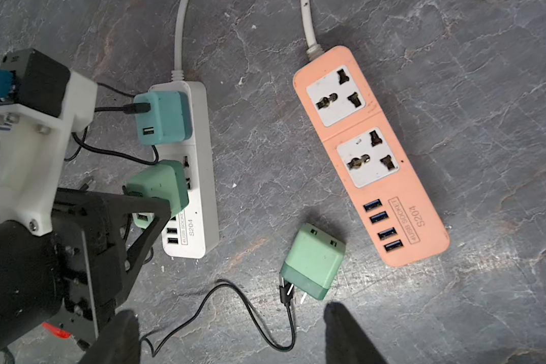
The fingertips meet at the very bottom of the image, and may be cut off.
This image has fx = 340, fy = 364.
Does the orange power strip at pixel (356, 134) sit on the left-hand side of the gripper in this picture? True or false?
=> False
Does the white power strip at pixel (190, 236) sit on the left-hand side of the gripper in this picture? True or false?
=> True
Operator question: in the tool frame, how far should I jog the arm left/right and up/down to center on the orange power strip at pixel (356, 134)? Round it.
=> Aligning the claw with the orange power strip at pixel (356, 134) in the gripper frame takes 10 centimetres right and 2 centimetres down.
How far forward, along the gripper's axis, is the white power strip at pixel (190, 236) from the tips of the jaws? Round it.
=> 20 centimetres along the approach axis.
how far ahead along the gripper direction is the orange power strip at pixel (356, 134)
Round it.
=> The orange power strip at pixel (356, 134) is 17 centimetres ahead.
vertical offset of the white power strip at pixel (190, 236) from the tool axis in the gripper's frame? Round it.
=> The gripper's vertical error to the white power strip at pixel (190, 236), expressed in its own frame, is 13 centimetres down.
